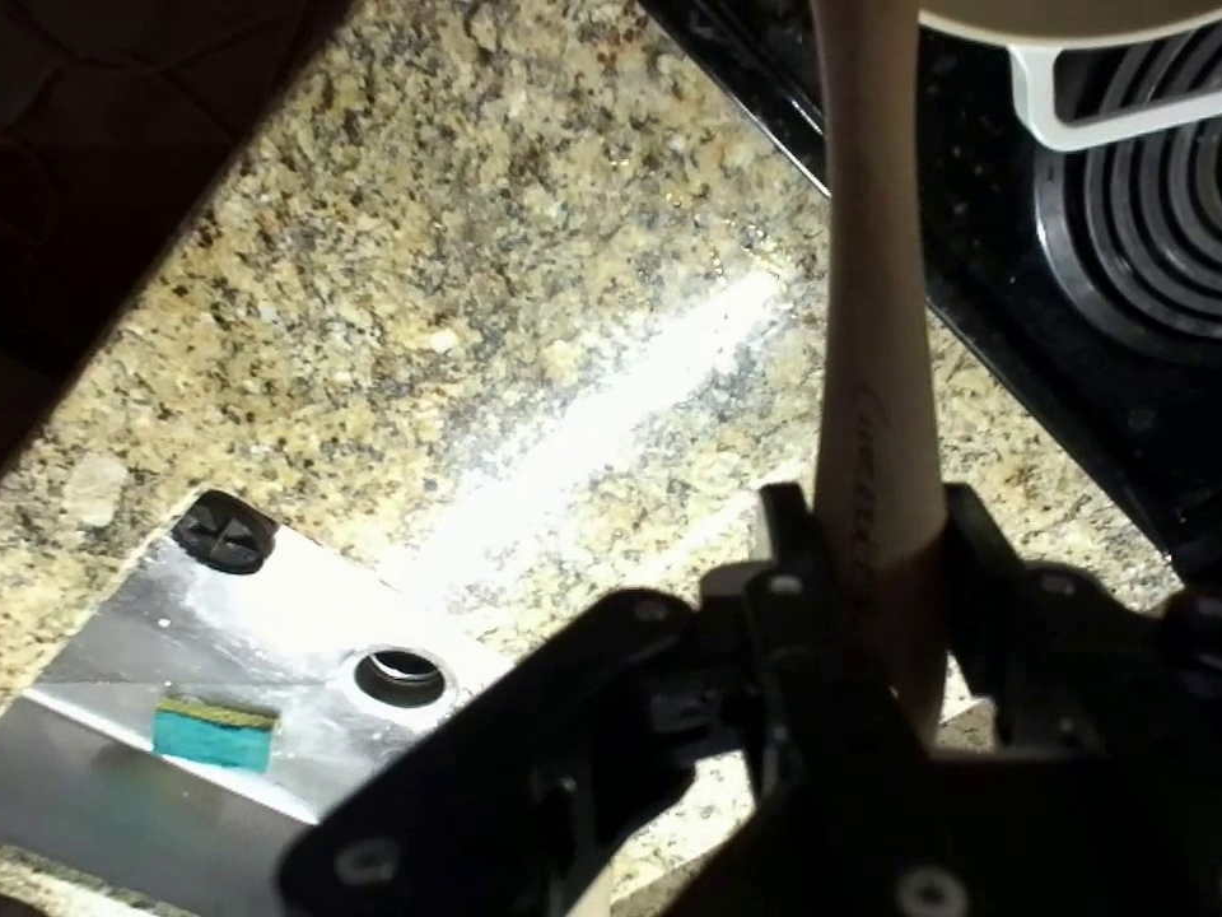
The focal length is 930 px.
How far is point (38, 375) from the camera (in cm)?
142.5
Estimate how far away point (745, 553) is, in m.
0.616
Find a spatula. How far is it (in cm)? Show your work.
Location: (876, 307)
Edges: (825, 372), (932, 371)
Size in the image = sqrt((932 - 825)**2 + (372 - 371)**2) = 107 px
Real size ~ 1.8 cm
Distance from the camera = focal length * real size / size in the image = 930 * 1.8 / 107 = 15.6 cm
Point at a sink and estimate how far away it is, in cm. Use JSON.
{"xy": [298, 637], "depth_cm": 88.1}
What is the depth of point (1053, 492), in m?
0.589
